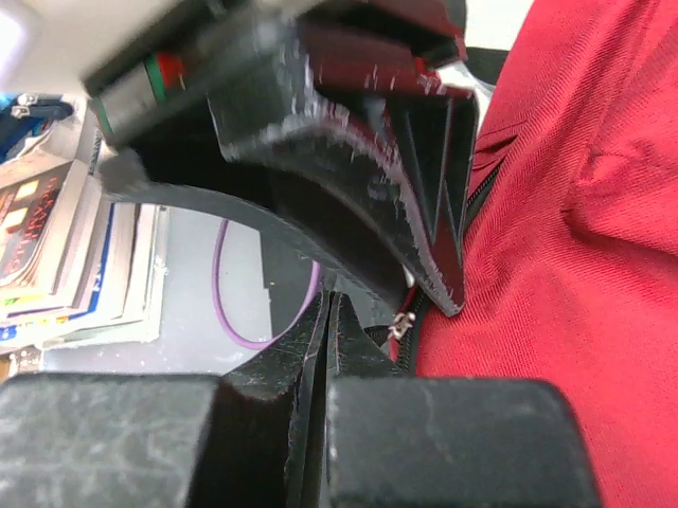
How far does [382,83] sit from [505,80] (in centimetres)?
13.2

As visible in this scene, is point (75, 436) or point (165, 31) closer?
point (75, 436)

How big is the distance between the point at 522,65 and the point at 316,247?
0.446ft

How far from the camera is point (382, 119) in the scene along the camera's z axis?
0.094 metres

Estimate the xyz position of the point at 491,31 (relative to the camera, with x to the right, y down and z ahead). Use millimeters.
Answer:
(119, -184, 344)

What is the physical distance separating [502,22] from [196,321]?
15.47 inches

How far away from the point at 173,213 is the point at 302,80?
462mm

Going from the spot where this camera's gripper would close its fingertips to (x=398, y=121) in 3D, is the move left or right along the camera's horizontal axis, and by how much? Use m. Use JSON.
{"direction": "right", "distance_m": 0.021}

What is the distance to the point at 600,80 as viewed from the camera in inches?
6.53

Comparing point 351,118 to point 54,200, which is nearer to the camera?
point 351,118

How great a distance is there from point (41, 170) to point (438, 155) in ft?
1.469

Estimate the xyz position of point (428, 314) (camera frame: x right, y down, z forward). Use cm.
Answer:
(3.3, 2.6, 17.0)

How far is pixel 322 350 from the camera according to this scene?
0.094 meters

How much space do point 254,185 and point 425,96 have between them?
0.053 metres

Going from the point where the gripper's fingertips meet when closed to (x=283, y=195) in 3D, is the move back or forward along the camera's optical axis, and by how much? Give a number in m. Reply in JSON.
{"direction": "back", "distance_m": 0.025}

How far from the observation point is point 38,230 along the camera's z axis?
374 mm

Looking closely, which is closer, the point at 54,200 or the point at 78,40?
the point at 78,40

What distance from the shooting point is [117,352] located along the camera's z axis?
1.554 feet

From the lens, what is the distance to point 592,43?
169 millimetres

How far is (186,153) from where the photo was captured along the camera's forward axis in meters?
0.103

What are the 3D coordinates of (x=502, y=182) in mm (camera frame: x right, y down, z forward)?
(65, -29, 174)

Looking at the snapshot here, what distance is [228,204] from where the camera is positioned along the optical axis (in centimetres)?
11.6

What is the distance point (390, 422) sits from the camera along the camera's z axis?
3.1 cm

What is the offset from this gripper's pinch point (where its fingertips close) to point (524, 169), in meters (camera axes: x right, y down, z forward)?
(0.079, -0.052, 0.023)

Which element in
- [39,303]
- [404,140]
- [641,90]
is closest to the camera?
[404,140]

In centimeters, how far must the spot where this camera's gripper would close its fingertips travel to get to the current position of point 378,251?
2.9

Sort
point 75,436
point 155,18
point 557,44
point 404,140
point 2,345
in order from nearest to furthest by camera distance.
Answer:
point 75,436, point 155,18, point 404,140, point 557,44, point 2,345
